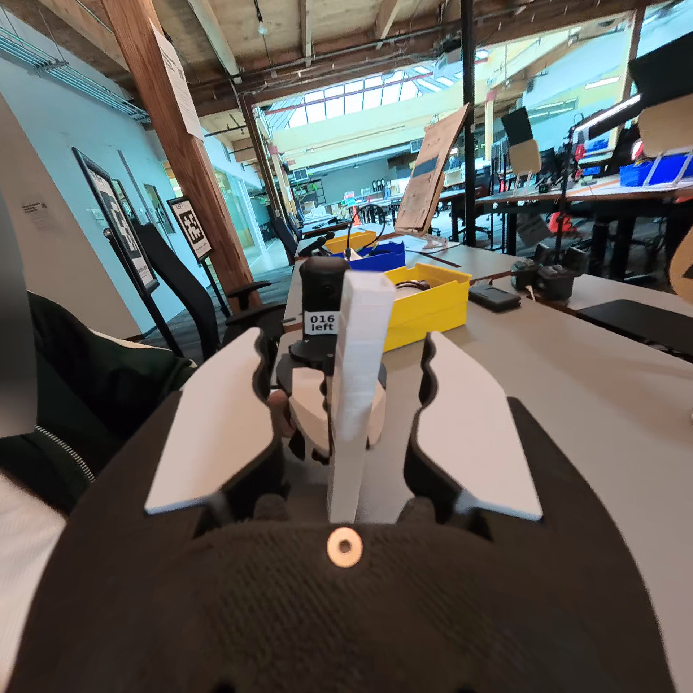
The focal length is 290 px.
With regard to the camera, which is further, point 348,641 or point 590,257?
point 590,257

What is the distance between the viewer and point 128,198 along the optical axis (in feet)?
13.28

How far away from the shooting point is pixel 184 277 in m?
1.21

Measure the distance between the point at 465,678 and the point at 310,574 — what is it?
0.079ft

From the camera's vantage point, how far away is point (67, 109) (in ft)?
11.11

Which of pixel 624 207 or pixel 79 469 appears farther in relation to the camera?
pixel 624 207

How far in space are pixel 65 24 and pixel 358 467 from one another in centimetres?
567.4

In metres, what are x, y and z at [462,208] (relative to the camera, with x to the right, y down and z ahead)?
(1.634, -1.943, 4.081)

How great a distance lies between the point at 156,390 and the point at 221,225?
5.272 feet

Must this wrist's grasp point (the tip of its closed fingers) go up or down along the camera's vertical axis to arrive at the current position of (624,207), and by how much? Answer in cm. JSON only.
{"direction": "up", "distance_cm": 77.9}

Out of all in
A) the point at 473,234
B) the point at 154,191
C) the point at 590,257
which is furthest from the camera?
the point at 154,191

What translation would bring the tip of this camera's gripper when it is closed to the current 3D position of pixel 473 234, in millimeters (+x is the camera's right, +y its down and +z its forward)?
(691, -602, 1441)

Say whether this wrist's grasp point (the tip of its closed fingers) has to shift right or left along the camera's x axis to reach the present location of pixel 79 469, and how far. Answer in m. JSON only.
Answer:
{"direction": "left", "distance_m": 0.244}

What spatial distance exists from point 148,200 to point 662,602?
613.7 cm

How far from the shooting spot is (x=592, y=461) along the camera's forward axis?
0.947 feet

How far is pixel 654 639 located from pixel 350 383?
0.12 meters

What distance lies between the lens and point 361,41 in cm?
477.3

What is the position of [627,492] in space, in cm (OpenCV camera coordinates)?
(24.8, 12.9, 25.7)

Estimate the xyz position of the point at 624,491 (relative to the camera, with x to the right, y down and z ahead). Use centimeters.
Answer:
(24.6, 12.8, 25.7)

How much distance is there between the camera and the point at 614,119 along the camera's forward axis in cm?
158.9

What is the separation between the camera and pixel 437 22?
464.3 centimetres

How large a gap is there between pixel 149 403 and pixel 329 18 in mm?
6192

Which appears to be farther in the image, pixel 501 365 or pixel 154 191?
pixel 154 191

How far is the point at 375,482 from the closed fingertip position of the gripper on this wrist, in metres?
0.24

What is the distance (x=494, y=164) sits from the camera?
3.48 metres

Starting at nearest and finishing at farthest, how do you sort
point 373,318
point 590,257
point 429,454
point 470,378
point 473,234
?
point 429,454, point 470,378, point 373,318, point 473,234, point 590,257

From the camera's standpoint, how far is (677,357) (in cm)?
40.4
